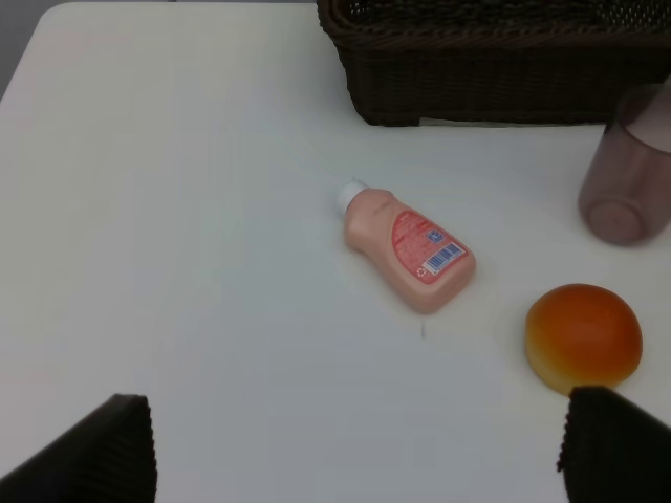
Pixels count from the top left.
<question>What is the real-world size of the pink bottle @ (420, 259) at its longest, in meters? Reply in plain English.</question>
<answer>The physical length of the pink bottle @ (420, 259) comes to roughly 0.111 meters.</answer>
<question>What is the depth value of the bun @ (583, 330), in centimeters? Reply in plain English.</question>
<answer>In this image, the depth of the bun @ (583, 330) is roughly 36.5 centimeters.</answer>
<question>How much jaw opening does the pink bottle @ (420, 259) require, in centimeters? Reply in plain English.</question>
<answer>The pink bottle @ (420, 259) has a width of 4.7 centimeters.</answer>
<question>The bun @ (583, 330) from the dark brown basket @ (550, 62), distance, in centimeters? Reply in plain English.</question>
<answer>In the real scene, the bun @ (583, 330) and the dark brown basket @ (550, 62) are separated by 20.8 centimeters, point to point.</answer>
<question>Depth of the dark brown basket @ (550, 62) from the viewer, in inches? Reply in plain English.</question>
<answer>Measured from the camera, the dark brown basket @ (550, 62) is 18.3 inches away.</answer>
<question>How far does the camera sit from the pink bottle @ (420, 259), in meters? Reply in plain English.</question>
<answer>The distance between the lens and the pink bottle @ (420, 259) is 0.409 meters.</answer>
